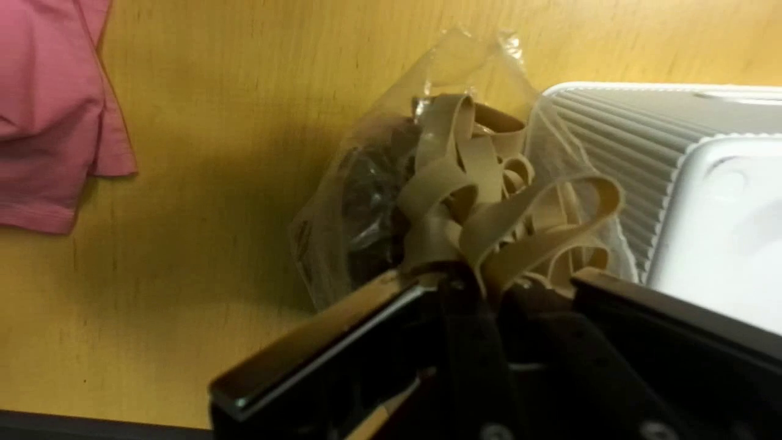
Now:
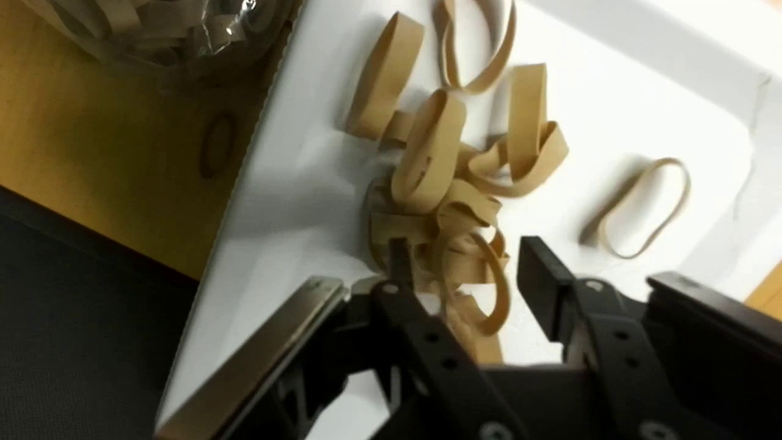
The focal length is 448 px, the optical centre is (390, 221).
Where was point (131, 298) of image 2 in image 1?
out of view
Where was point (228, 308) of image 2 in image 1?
out of view
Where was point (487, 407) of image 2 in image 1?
on the gripper
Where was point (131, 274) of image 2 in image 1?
out of view
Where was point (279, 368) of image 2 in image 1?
on the gripper
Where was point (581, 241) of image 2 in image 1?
out of view
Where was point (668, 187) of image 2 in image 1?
out of view
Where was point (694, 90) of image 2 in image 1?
out of view
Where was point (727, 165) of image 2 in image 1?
out of view
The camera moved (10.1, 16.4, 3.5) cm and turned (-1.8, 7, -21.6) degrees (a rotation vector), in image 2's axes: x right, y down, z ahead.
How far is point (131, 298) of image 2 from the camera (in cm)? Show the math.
In image 1: out of view, so can't triangulate
Estimated depth ~ 41.9 cm
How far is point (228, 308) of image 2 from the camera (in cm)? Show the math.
In image 1: out of view, so can't triangulate
Estimated depth ~ 24.5 cm
